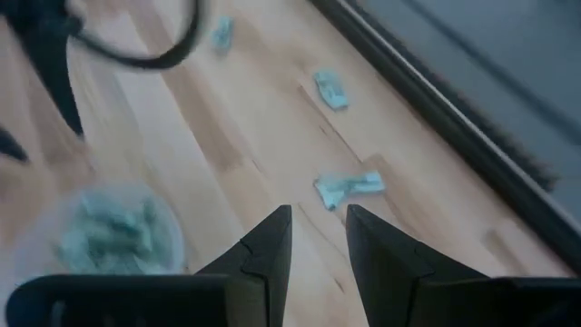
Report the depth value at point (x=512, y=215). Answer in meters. Close to 0.274 meters.
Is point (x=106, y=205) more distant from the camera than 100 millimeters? Yes
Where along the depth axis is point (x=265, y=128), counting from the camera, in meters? The camera is 0.305 meters from point (x=265, y=128).
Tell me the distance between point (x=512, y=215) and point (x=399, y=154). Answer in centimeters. approx 11.7 centimeters
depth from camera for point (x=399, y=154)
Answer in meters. Approximately 0.298 meters.
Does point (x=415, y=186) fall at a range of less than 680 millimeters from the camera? Yes
